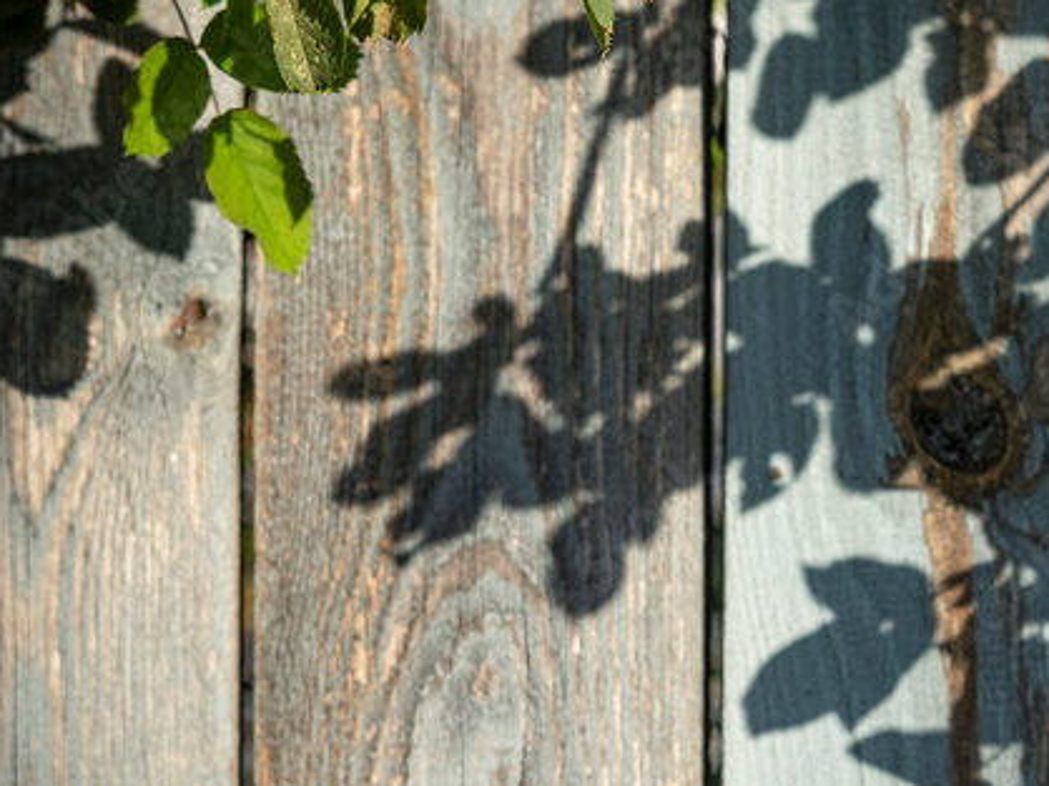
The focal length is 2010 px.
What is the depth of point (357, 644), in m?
0.526
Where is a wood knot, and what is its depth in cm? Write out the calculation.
Pixel: (964, 425)
Edges: (947, 357), (982, 495)
Apparent size = √((982 - 947)² + (495 - 357)²) = 142 px
Real size ≈ 3.7 cm
Depth = focal length × real size / apparent size = 2010 × 3.7 / 142 = 52.4 cm
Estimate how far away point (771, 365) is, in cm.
52.6
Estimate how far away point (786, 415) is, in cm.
52.6
